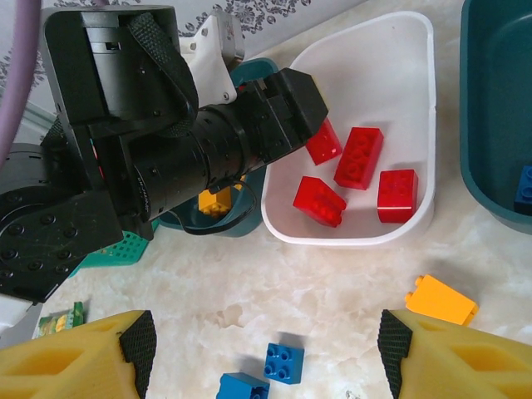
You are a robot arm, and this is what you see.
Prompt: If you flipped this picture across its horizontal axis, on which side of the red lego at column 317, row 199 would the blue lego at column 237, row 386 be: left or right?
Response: Left

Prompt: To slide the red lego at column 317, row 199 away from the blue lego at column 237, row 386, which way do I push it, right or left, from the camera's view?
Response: Right

